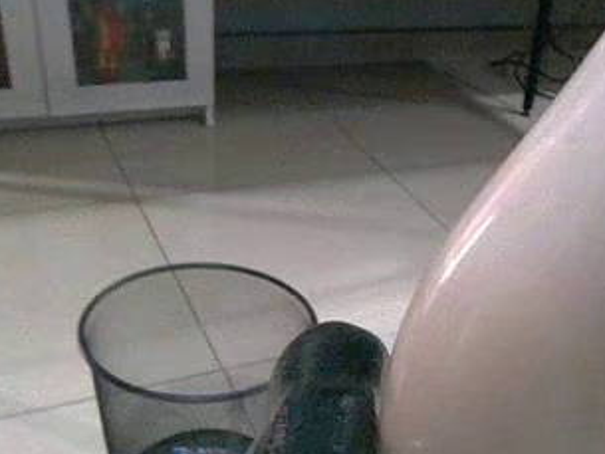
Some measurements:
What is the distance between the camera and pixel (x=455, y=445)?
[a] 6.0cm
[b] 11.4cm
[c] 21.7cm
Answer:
a
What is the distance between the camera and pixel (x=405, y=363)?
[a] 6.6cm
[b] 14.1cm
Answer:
a
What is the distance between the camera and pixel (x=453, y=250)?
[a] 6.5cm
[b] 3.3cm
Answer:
a
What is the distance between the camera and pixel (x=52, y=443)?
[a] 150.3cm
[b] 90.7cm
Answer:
b
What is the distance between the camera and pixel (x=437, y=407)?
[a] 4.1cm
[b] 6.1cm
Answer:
b
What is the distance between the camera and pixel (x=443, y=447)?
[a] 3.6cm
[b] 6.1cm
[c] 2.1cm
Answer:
b
